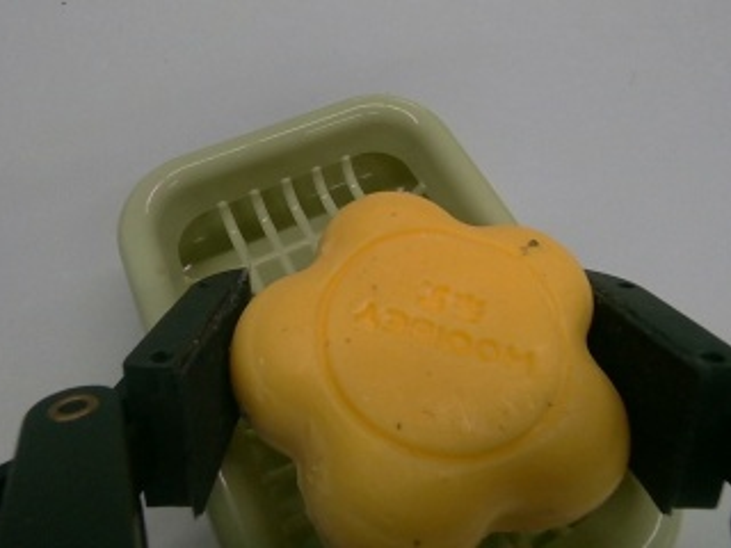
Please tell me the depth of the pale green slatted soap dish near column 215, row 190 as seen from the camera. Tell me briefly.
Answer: 12.1 centimetres from the camera.
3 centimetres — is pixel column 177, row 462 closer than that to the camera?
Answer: no
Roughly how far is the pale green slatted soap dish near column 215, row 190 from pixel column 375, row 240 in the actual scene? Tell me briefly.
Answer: roughly 6.0 centimetres
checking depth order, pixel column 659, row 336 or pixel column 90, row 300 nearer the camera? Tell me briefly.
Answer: That would be pixel column 659, row 336.
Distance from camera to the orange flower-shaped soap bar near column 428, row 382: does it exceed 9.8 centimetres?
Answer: no
